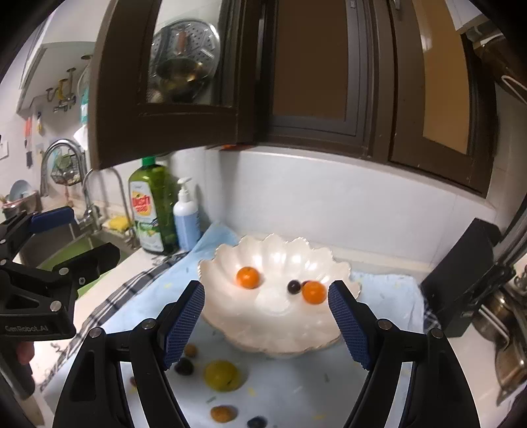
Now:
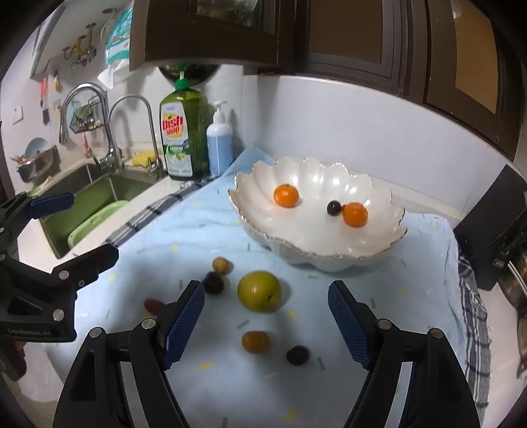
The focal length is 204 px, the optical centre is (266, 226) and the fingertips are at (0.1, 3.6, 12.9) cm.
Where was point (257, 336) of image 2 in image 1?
[222, 411]
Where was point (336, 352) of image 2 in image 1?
[293, 415]
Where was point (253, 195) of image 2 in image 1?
[216, 280]
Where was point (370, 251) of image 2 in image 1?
[326, 332]
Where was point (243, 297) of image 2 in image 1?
[208, 380]
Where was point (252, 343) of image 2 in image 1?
[217, 416]
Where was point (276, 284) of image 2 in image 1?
[234, 372]
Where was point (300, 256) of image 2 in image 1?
[253, 350]
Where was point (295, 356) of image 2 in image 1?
[254, 425]
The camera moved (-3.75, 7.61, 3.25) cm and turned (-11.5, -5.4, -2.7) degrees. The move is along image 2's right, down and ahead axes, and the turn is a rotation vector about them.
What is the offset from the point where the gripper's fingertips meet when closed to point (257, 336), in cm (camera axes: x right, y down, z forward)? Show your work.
Match in image 1: (222, 411)
Lens distortion: too large to triangulate
Depth ≈ 17.5 cm
Right of the camera ≈ -0.9 cm
Down from the camera ≈ 10.6 cm
Offset = (right, down, depth) - fingertips = (-0.9, 10.6, 17.5) - (0.1, 3.6, 12.9) = (-1.0, 7.0, 4.6) cm
If I closed now, would that point be between the fingertips? no
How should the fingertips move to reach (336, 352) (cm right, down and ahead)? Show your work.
Match in image 1: (293, 415)
Lens distortion: too large to triangulate
Depth ≈ 17.7 cm
Right of the camera ≈ 7.4 cm
Down from the camera ≈ 13.3 cm
Offset = (right, down, depth) - fingertips = (7.4, 13.3, 17.7) - (0.1, 3.6, 12.9) = (7.3, 9.7, 4.8) cm
If I closed now, would that point be between the fingertips? no
